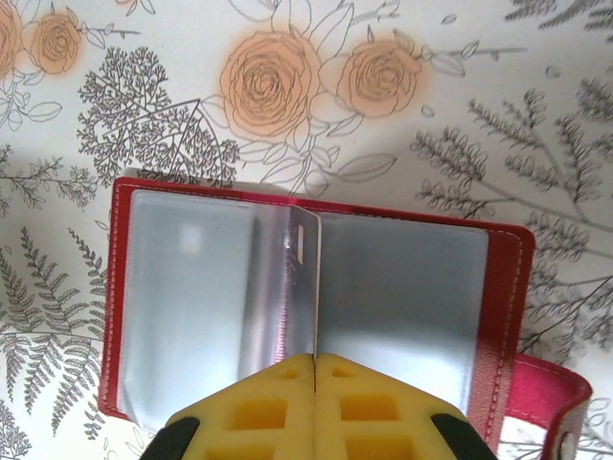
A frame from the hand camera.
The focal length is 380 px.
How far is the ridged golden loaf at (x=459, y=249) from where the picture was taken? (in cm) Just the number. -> Ridged golden loaf not visible
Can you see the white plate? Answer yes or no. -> No
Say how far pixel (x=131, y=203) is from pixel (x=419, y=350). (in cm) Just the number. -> 12.0
